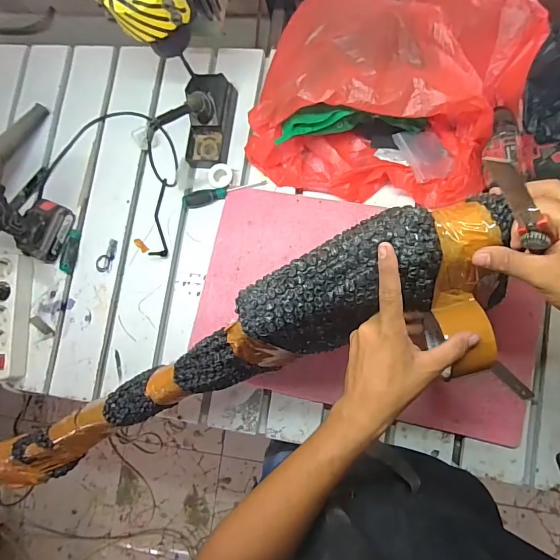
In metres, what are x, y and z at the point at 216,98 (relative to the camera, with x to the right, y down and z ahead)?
(-0.110, -0.316, 0.732)

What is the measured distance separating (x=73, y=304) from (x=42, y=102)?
414mm

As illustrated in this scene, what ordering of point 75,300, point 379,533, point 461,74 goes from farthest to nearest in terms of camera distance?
point 75,300 → point 461,74 → point 379,533

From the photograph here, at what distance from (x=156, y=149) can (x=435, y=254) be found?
0.588 metres

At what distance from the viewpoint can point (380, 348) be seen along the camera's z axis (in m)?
0.367

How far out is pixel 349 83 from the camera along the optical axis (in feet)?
1.792

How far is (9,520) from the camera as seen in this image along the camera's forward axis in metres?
1.472

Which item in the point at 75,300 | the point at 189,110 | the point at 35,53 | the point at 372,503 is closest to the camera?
the point at 372,503

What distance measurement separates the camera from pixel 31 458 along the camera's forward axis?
57.5 centimetres

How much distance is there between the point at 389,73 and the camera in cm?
54.5

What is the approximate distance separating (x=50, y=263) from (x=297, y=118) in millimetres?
531

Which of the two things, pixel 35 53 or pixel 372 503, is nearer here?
pixel 372 503

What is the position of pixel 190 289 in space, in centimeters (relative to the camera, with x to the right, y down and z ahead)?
(-15.9, 1.9, 71.4)

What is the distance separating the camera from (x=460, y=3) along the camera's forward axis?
0.574 m

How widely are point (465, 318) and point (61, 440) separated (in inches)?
22.17

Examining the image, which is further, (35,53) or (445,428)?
(35,53)

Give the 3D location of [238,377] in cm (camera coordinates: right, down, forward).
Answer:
(-5.5, 13.1, 51.3)

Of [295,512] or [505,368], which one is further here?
[505,368]

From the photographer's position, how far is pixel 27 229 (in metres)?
0.732

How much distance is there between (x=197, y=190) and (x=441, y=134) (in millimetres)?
430

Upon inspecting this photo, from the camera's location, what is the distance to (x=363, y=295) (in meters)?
0.374

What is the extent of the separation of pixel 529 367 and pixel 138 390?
57.8 cm

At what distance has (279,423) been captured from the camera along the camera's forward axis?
0.634 metres
